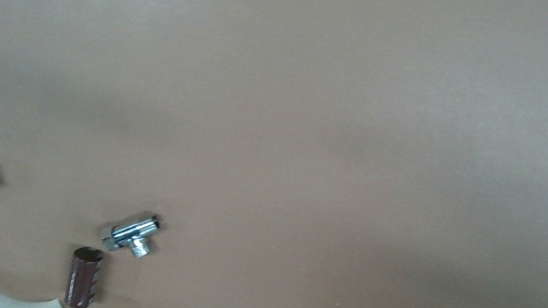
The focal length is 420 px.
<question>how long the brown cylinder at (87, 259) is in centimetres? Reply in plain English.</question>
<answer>Taking its longest dimension, the brown cylinder at (87, 259) measures about 6.6 centimeters.</answer>
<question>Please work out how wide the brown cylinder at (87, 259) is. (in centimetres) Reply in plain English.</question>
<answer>For the brown cylinder at (87, 259), the width is 2.7 centimeters.</answer>
